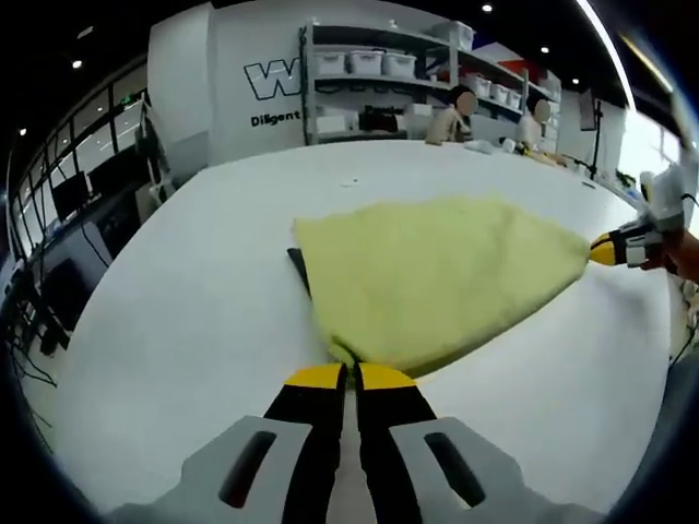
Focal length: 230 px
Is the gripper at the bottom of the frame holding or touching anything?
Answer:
Yes, its tips are at the near corner of a pale yellow cloth.
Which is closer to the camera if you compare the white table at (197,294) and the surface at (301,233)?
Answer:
the white table at (197,294)
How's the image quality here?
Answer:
Fisheye distortion, a bit soft, bright overhead lights.
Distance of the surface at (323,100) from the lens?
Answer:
approx. 80 in
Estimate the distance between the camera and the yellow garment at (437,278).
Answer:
approx. 7 in
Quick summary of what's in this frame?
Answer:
A wide-angle view over a white table where two yellow-tipped grippers are at opposite corners of a piece of fabric, with shelves and people in the background.
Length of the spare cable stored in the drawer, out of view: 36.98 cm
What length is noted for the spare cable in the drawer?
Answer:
The spare cable is noted as 36.98 cm long.
